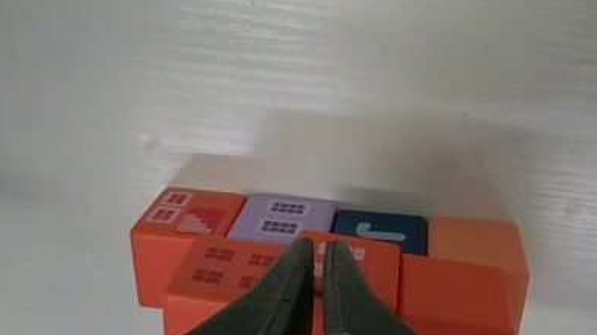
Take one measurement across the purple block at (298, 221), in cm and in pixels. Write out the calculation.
True span ≈ 2.9 cm
Edges: (240, 214), (330, 225)
Apparent span = √((330 - 240)² + (225 - 214)²) = 91 px
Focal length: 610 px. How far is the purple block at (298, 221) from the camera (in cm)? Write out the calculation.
Distance from the camera = focal length × true span / apparent span = 610 × 2.9 / 91 = 19.4 cm
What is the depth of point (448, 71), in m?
0.18
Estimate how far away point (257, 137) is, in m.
0.20
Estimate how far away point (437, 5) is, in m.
0.17
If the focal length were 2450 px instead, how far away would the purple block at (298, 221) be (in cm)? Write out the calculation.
Distance from the camera = focal length × true span / apparent span = 2450 × 2.9 / 91 = 78.1 cm
